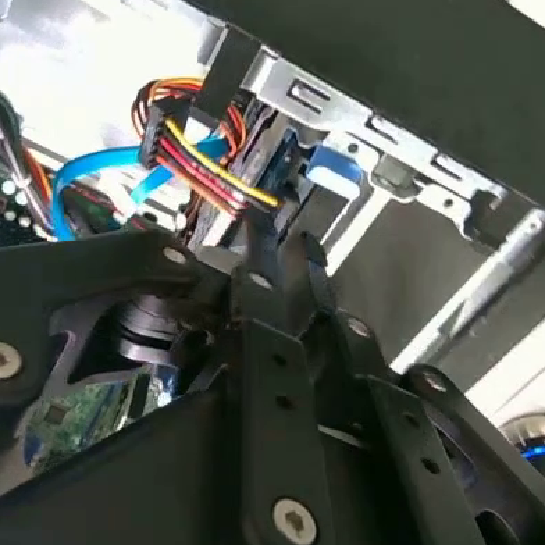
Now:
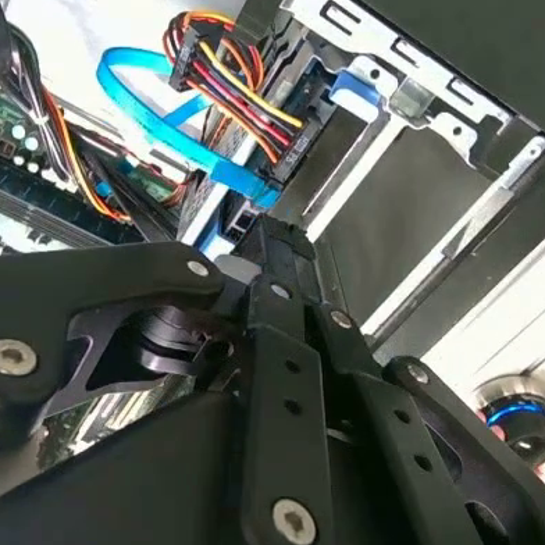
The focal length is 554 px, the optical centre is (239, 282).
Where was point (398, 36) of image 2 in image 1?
[371, 113]
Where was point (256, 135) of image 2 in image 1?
[230, 214]
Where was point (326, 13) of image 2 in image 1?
[291, 92]
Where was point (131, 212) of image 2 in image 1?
hidden
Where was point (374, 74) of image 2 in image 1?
[352, 148]
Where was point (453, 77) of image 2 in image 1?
[437, 152]
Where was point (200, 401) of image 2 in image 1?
on the gripper
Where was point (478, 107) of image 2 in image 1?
[468, 182]
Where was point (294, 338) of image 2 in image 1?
on the gripper
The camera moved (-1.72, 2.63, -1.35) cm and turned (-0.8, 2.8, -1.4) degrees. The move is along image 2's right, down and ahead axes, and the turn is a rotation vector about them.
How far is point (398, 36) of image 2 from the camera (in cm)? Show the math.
Match in image 1: (371, 113)
Lens distortion: small
Without the rotation = (371, 113) rotated by (0.8, -2.8, 1.4) degrees = (347, 109)
Disparity in y = 109 - 36 = 73 px
Pixels from centre = 109 - 282 = -173 px
Depth = (focal length · move down - pixels from centre · move ahead) / disparity = (554 · 2.63 - (-173) · (-1.35)) / 73 = (1457.02 - 233.55) / 73 = 1223.47 / 73 = 16.8 cm
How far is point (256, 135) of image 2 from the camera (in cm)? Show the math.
Match in image 1: (230, 214)
Lens distortion: small
Without the rotation = (230, 214) rotated by (0.8, -2.8, 1.4) degrees = (205, 205)
Disparity in y = 205 - 135 = 70 px
Pixels from centre = 205 - 282 = -77 px
Depth = (focal length · move down - pixels from centre · move ahead) / disparity = (554 · 2.63 - (-77) · (-1.35)) / 70 = (1457.02 - 103.95) / 70 = 1353.07 / 70 = 19.3 cm
